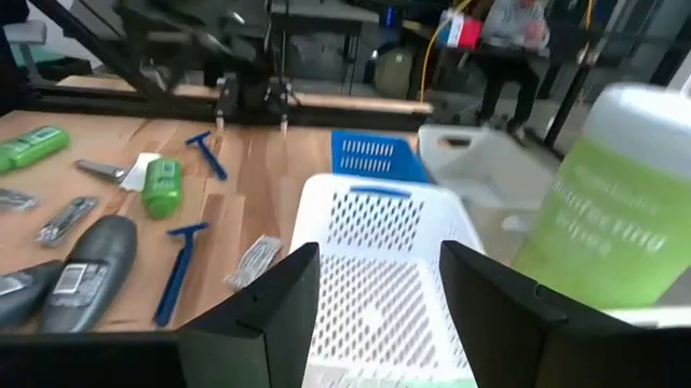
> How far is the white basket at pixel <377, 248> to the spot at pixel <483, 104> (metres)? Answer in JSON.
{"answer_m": 3.01}
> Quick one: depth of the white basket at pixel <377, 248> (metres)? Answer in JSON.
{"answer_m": 0.38}
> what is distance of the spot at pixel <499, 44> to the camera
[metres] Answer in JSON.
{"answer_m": 2.43}
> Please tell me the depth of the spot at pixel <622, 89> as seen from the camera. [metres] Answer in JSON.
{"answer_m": 0.25}
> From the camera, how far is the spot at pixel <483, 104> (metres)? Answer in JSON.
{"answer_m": 3.04}
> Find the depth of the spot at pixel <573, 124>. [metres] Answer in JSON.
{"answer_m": 3.48}
